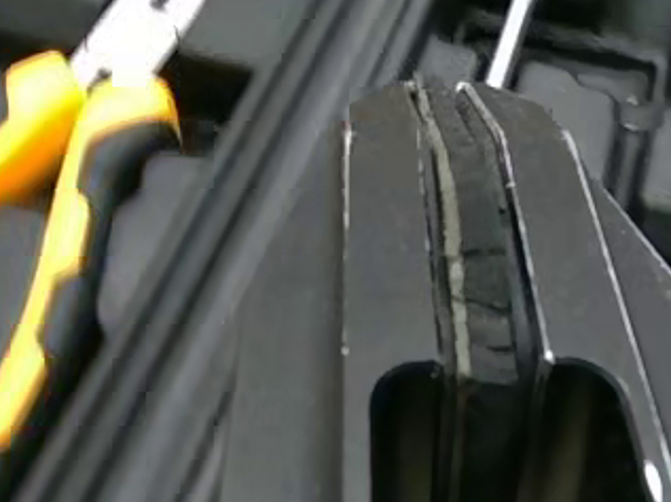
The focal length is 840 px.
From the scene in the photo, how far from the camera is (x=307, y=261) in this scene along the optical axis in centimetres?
6.5

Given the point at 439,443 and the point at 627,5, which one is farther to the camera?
the point at 627,5

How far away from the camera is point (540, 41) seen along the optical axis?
168 millimetres

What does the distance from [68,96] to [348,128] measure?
8.6 centimetres

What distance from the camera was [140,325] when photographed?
12.4 cm

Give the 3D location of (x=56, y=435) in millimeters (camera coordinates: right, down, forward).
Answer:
(-38, 25, 120)

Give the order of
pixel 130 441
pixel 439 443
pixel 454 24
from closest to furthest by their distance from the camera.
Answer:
pixel 439 443
pixel 130 441
pixel 454 24

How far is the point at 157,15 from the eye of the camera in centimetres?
15.7

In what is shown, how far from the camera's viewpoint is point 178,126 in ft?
0.487

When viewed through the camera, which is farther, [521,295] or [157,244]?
[157,244]

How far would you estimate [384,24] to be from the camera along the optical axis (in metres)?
0.149

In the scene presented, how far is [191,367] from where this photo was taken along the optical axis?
12.2cm

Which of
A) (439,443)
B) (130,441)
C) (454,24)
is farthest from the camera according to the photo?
(454,24)

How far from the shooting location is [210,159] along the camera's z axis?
135mm

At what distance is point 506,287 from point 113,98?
0.100m

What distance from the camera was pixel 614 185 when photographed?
0.140 m

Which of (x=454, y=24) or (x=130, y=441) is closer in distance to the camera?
(x=130, y=441)

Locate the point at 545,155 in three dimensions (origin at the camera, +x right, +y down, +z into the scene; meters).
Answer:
(0.018, -0.008, 0.071)

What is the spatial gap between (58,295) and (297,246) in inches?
2.84

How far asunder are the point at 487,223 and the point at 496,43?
0.108 metres

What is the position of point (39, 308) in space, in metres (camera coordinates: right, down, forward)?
(-0.043, 0.008, 0.128)

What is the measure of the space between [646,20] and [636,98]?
0.067 feet

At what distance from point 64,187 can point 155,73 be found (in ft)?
0.094
